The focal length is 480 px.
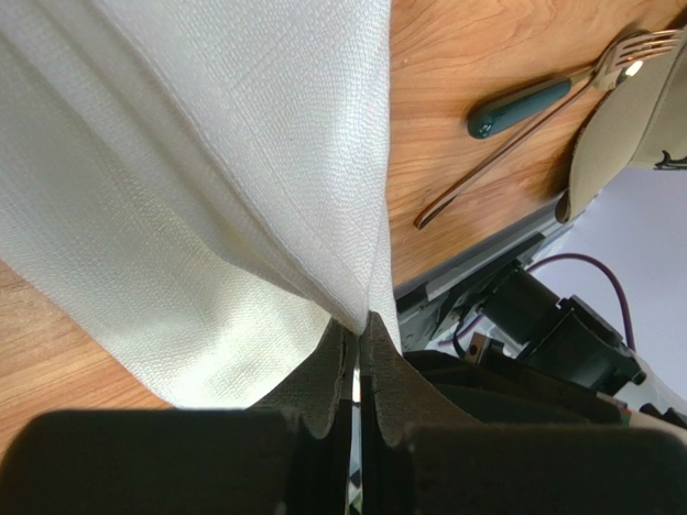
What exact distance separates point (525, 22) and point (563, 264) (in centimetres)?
60.2

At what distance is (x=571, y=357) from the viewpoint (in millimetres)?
416

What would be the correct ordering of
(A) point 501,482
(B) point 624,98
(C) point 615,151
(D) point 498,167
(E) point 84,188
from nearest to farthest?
(A) point 501,482, (E) point 84,188, (D) point 498,167, (B) point 624,98, (C) point 615,151

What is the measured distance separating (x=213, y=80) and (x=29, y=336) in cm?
7.7

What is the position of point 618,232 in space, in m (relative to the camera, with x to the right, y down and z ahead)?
(0.402, -0.036, 0.678)

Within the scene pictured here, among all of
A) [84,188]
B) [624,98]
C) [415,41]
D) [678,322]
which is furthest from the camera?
[678,322]

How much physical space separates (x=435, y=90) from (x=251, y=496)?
168mm

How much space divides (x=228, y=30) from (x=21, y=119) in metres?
0.041

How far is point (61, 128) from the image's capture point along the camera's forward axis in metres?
0.088

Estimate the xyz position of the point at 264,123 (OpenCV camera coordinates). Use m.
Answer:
(-0.018, -0.031, 0.111)

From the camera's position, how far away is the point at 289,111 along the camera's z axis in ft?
0.374

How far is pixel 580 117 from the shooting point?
1.112 feet

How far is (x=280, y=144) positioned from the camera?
0.116 meters

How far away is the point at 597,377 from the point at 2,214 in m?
0.441

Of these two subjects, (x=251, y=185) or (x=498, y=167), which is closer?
(x=251, y=185)

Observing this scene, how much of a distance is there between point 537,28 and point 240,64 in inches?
6.03

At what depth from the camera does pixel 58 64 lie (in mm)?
80

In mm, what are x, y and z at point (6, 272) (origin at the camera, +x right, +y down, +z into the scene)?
(-71, 3, 102)

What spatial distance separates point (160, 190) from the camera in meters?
0.109

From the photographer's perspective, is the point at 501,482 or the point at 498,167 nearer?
the point at 501,482

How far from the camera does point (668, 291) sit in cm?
65.0

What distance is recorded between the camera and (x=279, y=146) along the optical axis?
0.381 feet

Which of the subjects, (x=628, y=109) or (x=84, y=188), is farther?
(x=628, y=109)
